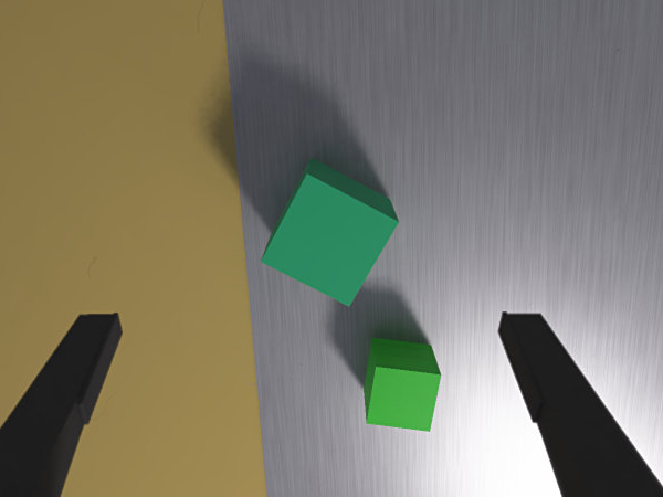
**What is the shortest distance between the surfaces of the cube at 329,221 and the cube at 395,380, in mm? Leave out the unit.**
41

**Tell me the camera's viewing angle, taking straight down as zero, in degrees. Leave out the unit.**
17

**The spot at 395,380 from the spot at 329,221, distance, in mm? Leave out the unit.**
94

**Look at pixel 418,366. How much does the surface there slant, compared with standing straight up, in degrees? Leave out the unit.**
1

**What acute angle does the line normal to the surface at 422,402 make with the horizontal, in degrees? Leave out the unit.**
90

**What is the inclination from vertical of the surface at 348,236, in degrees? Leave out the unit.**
90

